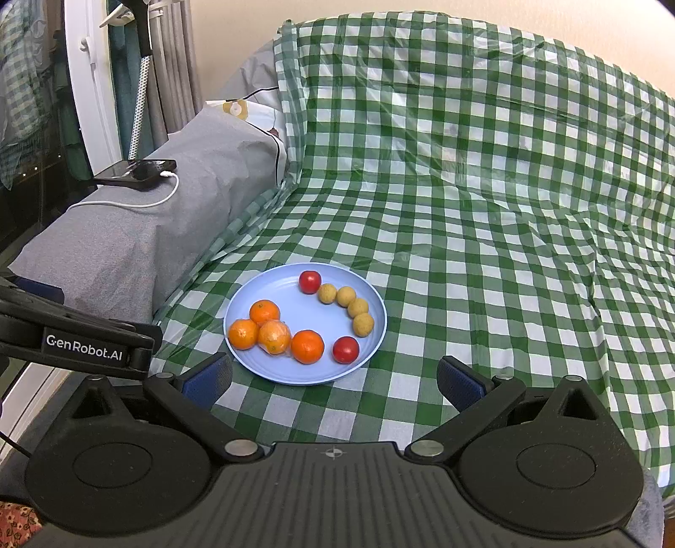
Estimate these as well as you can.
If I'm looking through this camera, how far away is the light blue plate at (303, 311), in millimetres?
That's 415 mm.
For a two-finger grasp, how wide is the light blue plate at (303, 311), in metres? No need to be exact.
It's about 0.20 m across.
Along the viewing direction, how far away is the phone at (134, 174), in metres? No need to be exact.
Depth: 0.38 m.
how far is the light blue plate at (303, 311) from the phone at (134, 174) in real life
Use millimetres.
~326 mm
